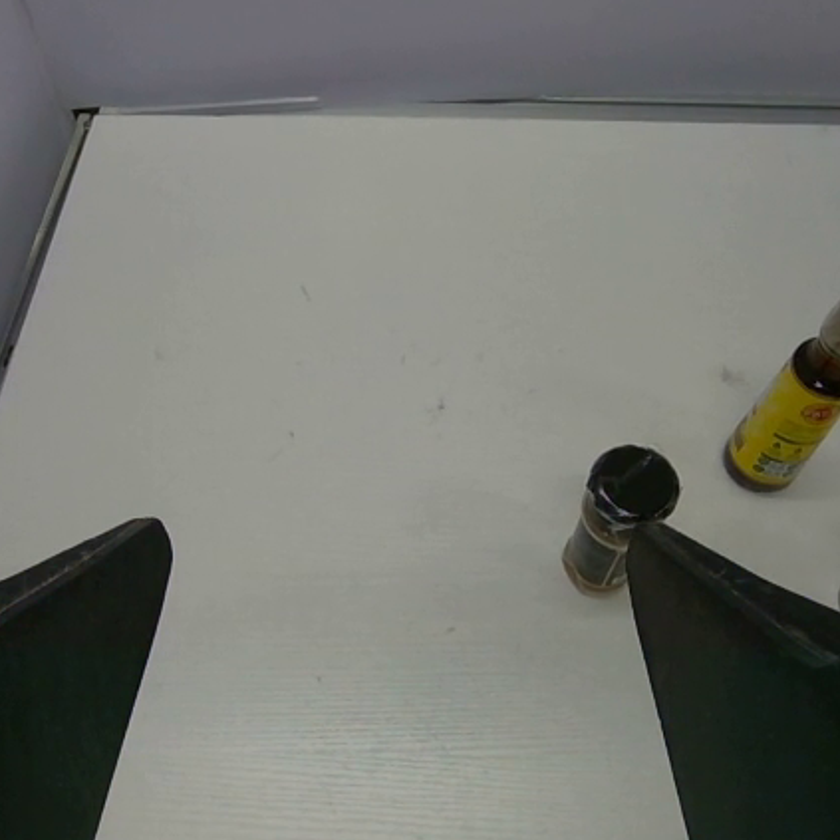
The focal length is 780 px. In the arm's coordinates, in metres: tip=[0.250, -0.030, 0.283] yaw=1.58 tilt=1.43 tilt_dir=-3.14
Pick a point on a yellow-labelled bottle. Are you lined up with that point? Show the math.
Yellow-labelled bottle: pixel (821, 378)
Spot straight below the gripper: (415, 770)
Error right in the picture ≈ 0.195 m
Error up in the picture ≈ 0.159 m
Picture right, in the arm's axes = (cos(yaw), sin(yaw)) = (cos(1.58), sin(1.58)) = (-0.009, 1.000)
Picture up, in the arm's axes = (-sin(yaw), cos(yaw)) = (-1.000, -0.009)
Move = error right × picture right + error up × picture up = 0.195 × (-0.009, 1.000) + 0.159 × (-1.000, -0.009) = (-0.161, 0.194) m
Target = tip + move = (0.250, -0.030) + (-0.161, 0.194) = (0.089, 0.164) m
Distance to move = √((-0.161)² + 0.194²) = 0.252 m
Lined up (within 0.02 m)? 0.252 ≥ 0.02, so no
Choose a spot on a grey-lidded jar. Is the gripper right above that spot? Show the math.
Grey-lidded jar: pixel (630, 487)
Spot straight below the gripper: (415, 770)
Error right in the picture ≈ 0.096 m
Error up in the picture ≈ 0.101 m
Picture right, in the arm's axes = (cos(yaw), sin(yaw)) = (cos(1.58), sin(1.58)) = (-0.009, 1.000)
Picture up, in the arm's axes = (-sin(yaw), cos(yaw)) = (-1.000, -0.009)
Move = error right × picture right + error up × picture up = 0.096 × (-0.009, 1.000) + 0.101 × (-1.000, -0.009) = (-0.102, 0.095) m
Target = tip + move = (0.250, -0.030) + (-0.102, 0.095) = (0.148, 0.065) m
Distance to move = √((-0.102)² + 0.095²) = 0.139 m
Lined up (within 0.02 m)? 0.139 ≥ 0.02, so no
